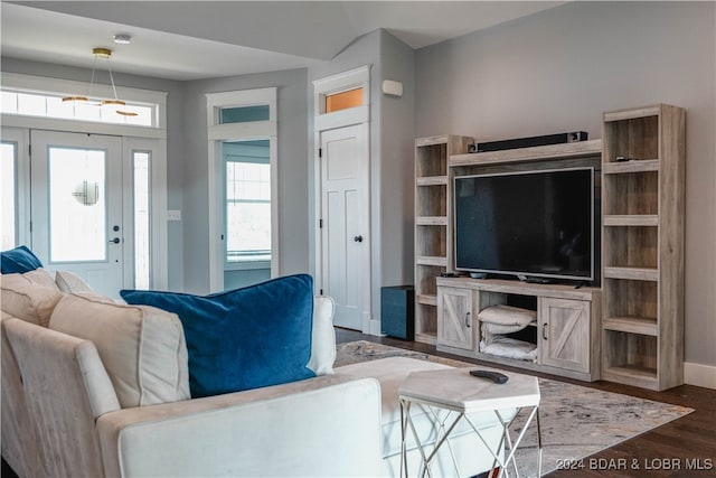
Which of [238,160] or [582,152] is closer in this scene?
[582,152]

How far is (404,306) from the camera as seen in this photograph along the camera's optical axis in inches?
224

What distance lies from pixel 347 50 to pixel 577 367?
3.75m

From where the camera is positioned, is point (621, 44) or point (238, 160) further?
point (238, 160)

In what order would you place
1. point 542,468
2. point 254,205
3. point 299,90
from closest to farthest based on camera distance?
point 542,468 < point 299,90 < point 254,205

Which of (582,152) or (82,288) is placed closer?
(82,288)

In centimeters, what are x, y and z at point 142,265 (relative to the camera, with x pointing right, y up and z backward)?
(-250, -31, -745)

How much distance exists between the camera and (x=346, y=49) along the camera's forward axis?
20.8ft

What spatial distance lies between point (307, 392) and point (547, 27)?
427 cm

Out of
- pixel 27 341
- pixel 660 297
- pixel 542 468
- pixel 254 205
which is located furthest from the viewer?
pixel 254 205

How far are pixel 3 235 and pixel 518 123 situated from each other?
5118 mm

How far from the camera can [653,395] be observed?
3908 mm

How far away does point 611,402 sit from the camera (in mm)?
3750

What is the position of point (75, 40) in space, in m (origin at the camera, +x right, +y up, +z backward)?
(-2.58, 1.81, -5.86)

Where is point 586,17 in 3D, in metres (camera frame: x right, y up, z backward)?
(1.72, 1.66, -4.82)

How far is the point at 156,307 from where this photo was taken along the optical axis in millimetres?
1747

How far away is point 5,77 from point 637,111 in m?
5.88

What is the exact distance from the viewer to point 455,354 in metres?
5.14

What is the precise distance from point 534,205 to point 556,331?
3.22 feet

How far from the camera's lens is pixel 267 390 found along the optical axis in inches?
70.1

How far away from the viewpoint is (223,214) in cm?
767

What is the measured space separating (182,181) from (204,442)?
6.52 metres

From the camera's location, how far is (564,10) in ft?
16.3
